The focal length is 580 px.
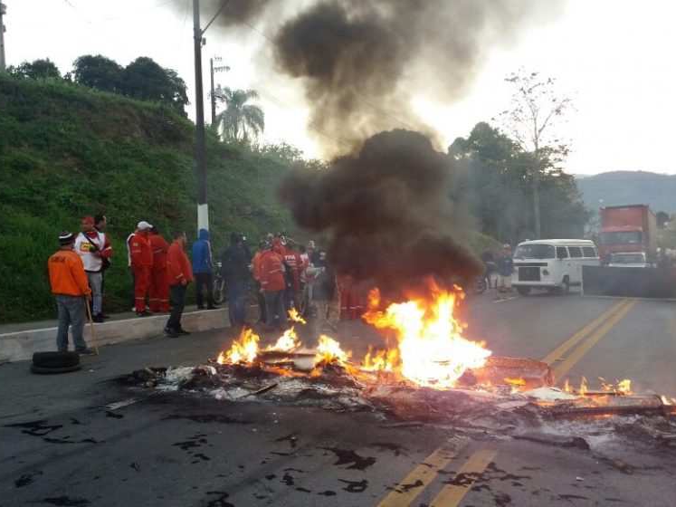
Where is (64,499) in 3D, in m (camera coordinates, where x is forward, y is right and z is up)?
(3.42, -1.61, -1.45)

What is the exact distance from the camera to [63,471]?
12.7 feet

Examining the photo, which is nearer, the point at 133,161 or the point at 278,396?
the point at 278,396

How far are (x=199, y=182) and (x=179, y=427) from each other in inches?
379

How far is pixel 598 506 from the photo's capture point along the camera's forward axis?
335 cm

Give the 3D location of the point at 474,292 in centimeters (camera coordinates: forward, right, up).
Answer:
(2122, 496, -143)

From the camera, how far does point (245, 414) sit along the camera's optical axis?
17.3ft

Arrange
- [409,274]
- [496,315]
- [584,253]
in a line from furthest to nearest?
[584,253], [496,315], [409,274]

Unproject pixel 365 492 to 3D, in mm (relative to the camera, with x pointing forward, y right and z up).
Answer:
(3516, 164, -1442)

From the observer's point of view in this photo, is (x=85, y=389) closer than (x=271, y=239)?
Yes

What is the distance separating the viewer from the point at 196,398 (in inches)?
228

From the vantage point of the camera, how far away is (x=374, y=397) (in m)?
5.47

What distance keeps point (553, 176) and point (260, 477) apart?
139 feet

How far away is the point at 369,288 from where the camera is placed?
24.6 ft

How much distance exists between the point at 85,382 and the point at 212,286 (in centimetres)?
577

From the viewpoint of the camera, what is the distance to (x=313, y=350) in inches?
284

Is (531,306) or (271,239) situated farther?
(531,306)

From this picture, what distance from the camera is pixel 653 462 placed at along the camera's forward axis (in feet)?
13.3

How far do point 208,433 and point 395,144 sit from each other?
175 inches

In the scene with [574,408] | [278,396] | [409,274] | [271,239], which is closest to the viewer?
[574,408]

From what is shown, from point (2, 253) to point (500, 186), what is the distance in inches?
781

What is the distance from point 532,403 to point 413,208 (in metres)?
3.17

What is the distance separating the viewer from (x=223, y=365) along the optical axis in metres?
6.71
